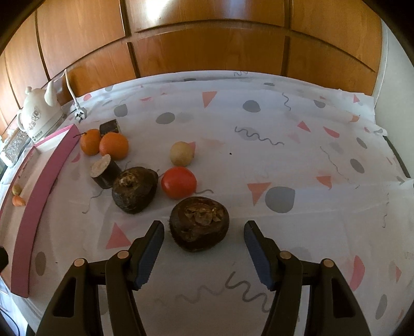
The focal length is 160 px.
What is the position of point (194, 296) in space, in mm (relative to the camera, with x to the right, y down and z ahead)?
(-6, 83, 92)

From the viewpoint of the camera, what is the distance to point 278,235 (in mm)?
116

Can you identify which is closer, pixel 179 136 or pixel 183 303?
pixel 183 303

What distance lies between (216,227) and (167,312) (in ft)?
0.245

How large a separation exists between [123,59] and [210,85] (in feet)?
0.841

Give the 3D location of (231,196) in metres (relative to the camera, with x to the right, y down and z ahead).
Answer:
(0.025, 0.014, 0.143)

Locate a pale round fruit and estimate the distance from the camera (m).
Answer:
(181,153), 0.162 m

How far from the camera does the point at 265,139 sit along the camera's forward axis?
7.53 inches

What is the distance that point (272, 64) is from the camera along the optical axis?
0.290m

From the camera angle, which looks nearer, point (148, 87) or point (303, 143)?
point (303, 143)

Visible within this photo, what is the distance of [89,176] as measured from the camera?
0.549ft

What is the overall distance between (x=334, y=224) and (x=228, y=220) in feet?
0.360

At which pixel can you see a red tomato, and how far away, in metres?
[179,183], 0.135 metres

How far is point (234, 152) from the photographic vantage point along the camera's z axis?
0.179 metres

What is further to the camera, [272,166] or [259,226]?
[272,166]

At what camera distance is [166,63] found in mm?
314

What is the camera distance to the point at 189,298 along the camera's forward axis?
91 millimetres

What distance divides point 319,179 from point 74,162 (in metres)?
0.339

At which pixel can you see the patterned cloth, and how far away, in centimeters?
[285,154], 17.3 centimeters

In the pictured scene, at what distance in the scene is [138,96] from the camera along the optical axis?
11.79 inches
